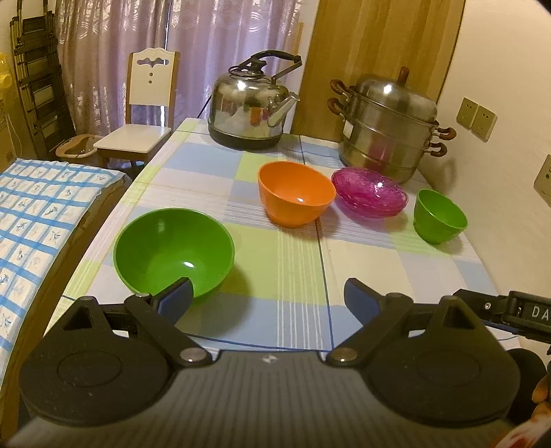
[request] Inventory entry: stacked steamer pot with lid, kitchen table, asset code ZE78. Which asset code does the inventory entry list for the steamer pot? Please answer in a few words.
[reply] Asset code ZE78
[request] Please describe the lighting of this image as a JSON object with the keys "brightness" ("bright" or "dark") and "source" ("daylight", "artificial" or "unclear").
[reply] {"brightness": "bright", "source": "unclear"}
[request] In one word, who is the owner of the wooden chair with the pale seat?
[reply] Unknown
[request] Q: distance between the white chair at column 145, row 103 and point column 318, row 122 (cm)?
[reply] Approximately 125.8 cm.
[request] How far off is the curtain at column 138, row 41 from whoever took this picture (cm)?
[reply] Approximately 124.1 cm.
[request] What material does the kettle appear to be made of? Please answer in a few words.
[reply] Shiny metal, likely stainless steel
